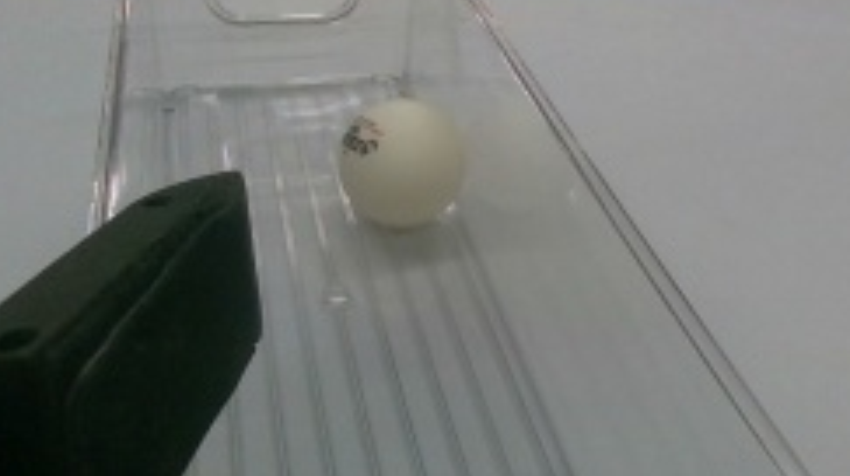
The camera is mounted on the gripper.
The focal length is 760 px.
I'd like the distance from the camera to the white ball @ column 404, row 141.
The white ball @ column 404, row 141 sits about 0.233 m away.

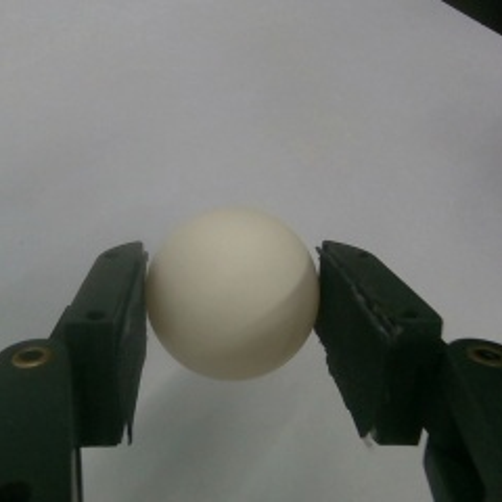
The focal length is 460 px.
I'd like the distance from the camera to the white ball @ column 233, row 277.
The white ball @ column 233, row 277 sits about 0.077 m away.

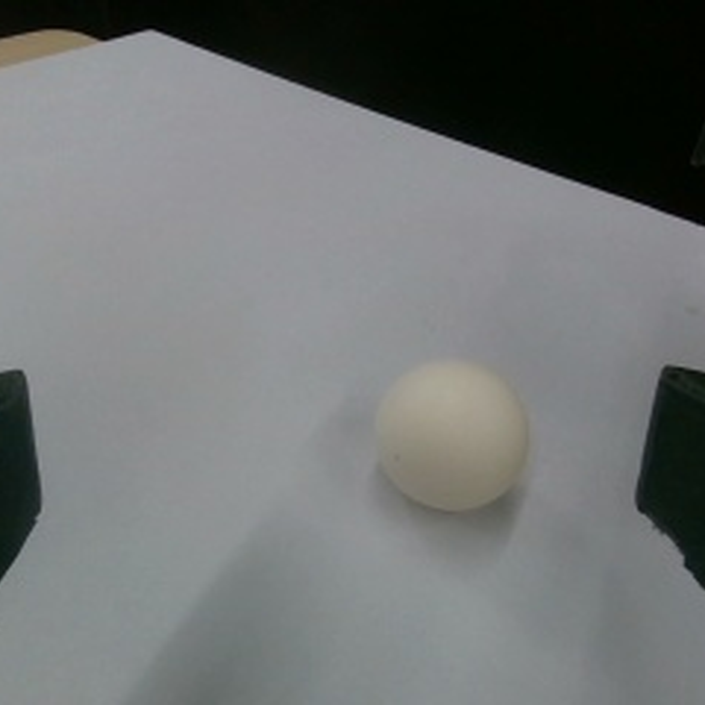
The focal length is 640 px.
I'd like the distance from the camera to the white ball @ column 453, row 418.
The white ball @ column 453, row 418 sits about 0.156 m away.

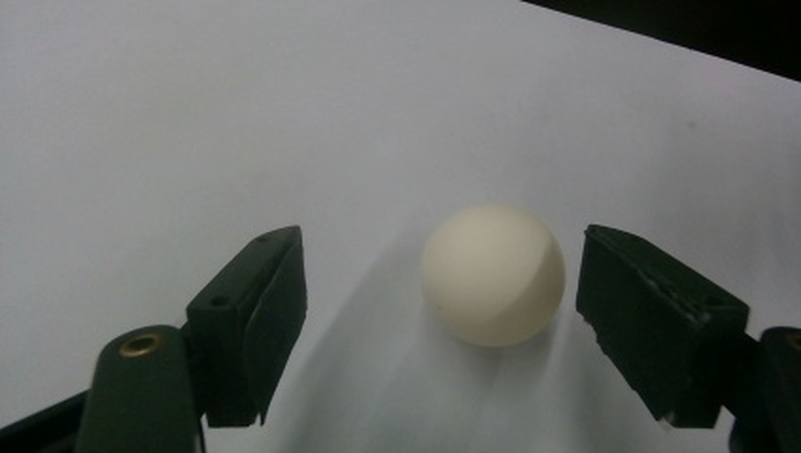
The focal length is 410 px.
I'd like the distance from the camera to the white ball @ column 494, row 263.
The white ball @ column 494, row 263 sits about 0.100 m away.

